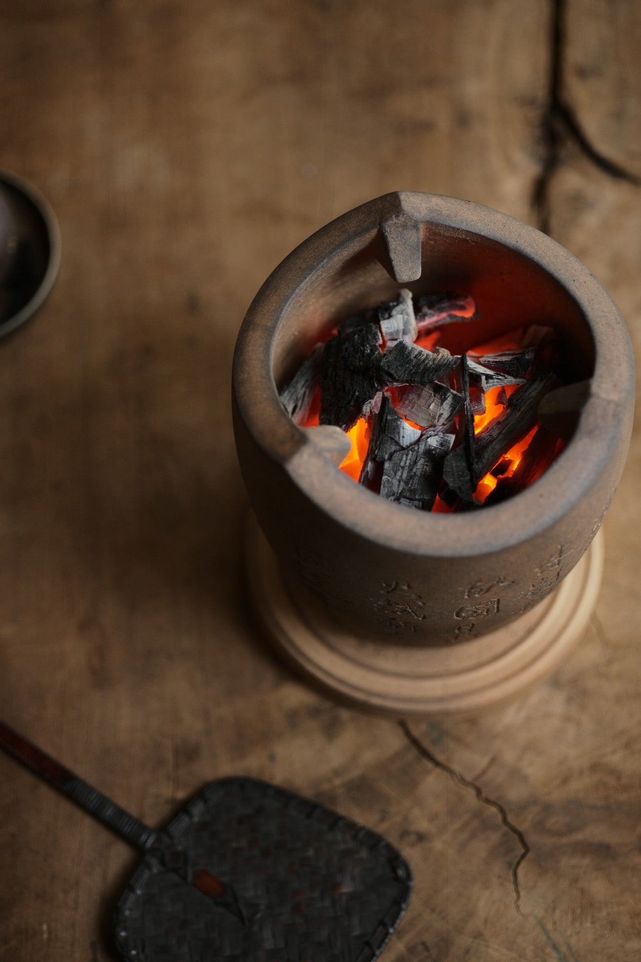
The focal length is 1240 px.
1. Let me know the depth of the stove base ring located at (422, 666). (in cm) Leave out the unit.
54.5
